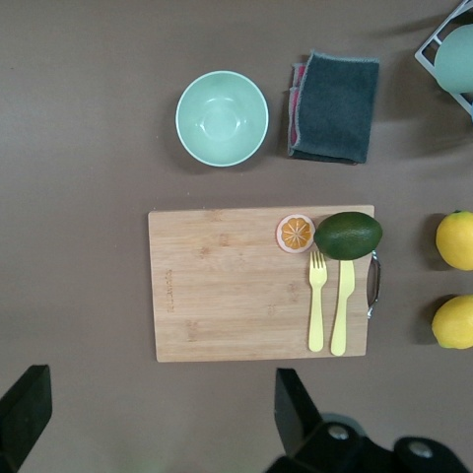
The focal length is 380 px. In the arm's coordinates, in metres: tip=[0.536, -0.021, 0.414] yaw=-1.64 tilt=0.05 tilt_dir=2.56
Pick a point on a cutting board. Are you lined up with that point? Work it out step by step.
Cutting board: at (232, 298)
Where the gripper would land: (188, 234)
Gap right in the image ≈ 0.065 m
Gap up in the image ≈ -0.098 m
Image right, in the arm's axes = (cos(yaw), sin(yaw)) = (cos(-1.64), sin(-1.64)) = (-0.069, -0.998)
Image up, in the arm's axes = (-sin(yaw), cos(yaw)) = (0.998, -0.069)
Move = gap right × image right + gap up × image up = 0.065 × (-0.069, -0.998) + (-0.098) × (0.998, -0.069) = (-0.102, -0.058) m
New position = tip + move = (0.536, -0.021) + (-0.102, -0.058) = (0.434, -0.079) m
Length of the move = √((-0.102)² + (-0.058)²) = 0.117 m
Lined up (within 0.02 m)? 0.117 ≥ 0.02, so no
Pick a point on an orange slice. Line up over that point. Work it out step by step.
Orange slice: at (295, 231)
Where the gripper would land: (188, 234)
Gap right in the image ≈ 0.155 m
Gap up in the image ≈ 0.005 m
Image right, in the arm's axes = (cos(yaw), sin(yaw)) = (cos(-1.64), sin(-1.64)) = (-0.069, -0.998)
Image up, in the arm's axes = (-sin(yaw), cos(yaw)) = (0.998, -0.069)
Move = gap right × image right + gap up × image up = 0.155 × (-0.069, -0.998) + 0.005 × (0.998, -0.069) = (-0.006, -0.155) m
New position = tip + move = (0.536, -0.021) + (-0.006, -0.155) = (0.530, -0.176) m
Length of the move = √((-0.006)² + (-0.155)²) = 0.155 m
Lined up already (within 0.02 m)? 0.155 ≥ 0.02, so no
